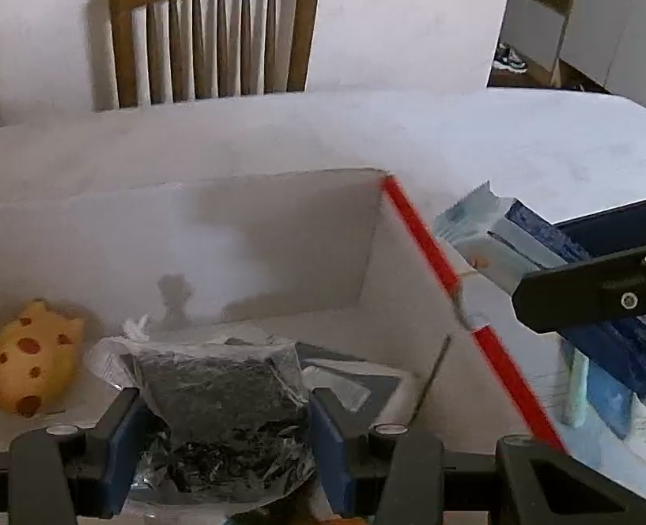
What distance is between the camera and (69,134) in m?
0.52

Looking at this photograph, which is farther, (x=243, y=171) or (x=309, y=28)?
(x=309, y=28)

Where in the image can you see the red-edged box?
(422, 240)

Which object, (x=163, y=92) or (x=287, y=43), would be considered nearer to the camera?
(x=163, y=92)

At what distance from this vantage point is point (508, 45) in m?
2.94

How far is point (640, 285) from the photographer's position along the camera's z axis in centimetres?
13.8

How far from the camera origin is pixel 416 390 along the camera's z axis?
326 mm

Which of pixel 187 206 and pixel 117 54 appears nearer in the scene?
pixel 187 206

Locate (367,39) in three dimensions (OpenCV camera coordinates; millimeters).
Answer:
(117, -528, 1342)

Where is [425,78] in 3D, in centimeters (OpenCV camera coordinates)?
(27.8, -47.7, 149.4)

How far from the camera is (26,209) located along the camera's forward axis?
0.912ft

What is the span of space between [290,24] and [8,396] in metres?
1.10

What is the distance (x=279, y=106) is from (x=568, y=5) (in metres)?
2.55

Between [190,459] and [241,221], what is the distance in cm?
21.5

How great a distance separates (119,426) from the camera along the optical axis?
0.12m

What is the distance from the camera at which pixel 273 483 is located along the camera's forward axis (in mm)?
138

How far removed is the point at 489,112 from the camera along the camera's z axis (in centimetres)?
68.6

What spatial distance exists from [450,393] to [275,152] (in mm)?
323
